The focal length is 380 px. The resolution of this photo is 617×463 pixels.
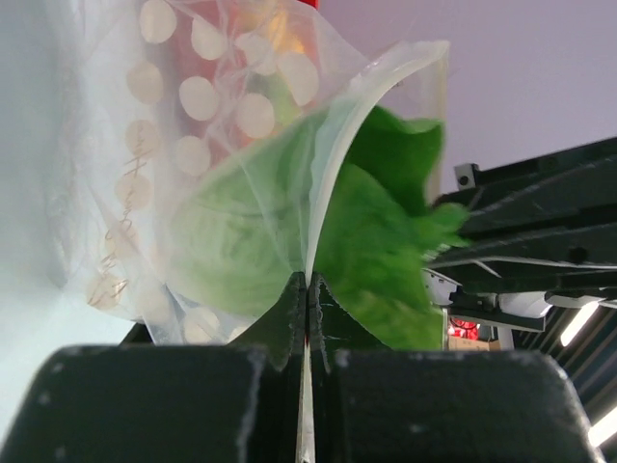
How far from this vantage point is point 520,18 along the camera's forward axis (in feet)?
1.904

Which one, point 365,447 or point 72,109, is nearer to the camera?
point 365,447

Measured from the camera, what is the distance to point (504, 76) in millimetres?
632

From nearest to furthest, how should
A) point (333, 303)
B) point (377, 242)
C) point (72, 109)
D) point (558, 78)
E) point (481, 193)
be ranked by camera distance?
point (333, 303)
point (377, 242)
point (481, 193)
point (72, 109)
point (558, 78)

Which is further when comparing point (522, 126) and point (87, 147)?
point (522, 126)

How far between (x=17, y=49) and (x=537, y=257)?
0.306m

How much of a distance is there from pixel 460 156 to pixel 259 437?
77.1 centimetres

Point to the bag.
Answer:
(193, 145)

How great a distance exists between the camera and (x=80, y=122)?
26.9cm

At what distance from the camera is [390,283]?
0.176 m

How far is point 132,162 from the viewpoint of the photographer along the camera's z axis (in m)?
0.278

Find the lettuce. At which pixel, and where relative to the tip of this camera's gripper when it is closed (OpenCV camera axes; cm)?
[376, 231], offset (3.2, -1.6, 2.2)

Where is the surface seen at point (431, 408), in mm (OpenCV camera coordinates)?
(10, 15, 31)

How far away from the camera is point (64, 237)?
27.1 centimetres

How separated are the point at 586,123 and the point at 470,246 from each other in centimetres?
63.9

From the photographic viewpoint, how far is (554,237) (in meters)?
0.168

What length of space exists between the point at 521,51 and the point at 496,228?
577mm

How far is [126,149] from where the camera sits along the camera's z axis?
27.9cm

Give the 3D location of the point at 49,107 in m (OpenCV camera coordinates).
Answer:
(-0.171, -0.078, 0.248)
